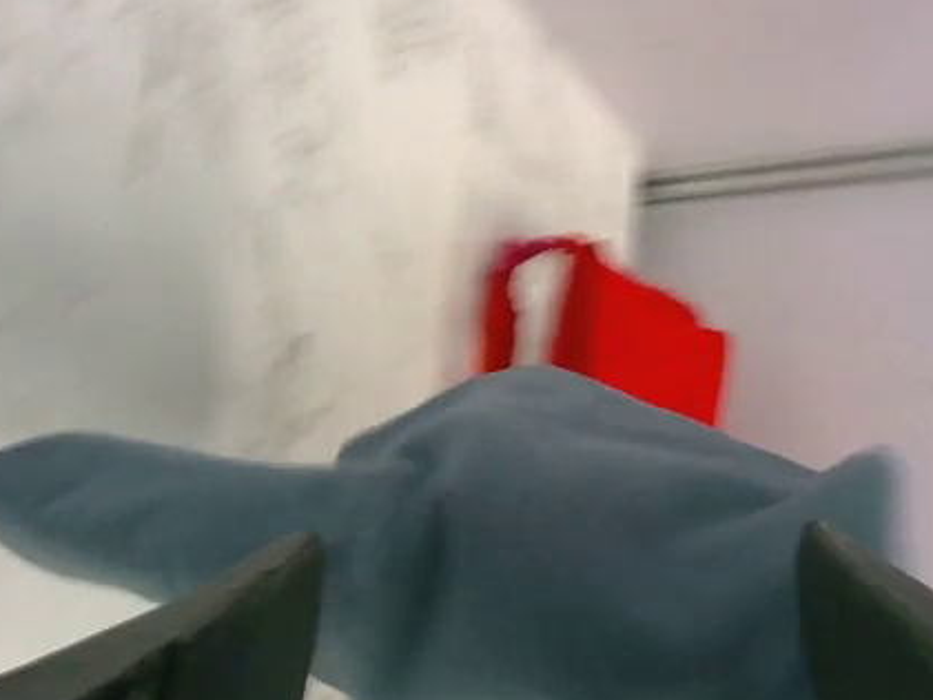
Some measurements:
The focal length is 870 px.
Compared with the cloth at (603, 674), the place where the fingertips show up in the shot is higher.
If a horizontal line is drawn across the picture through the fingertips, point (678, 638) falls below it.
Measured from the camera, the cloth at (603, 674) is 156 mm away.
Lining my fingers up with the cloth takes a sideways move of 9 mm right.
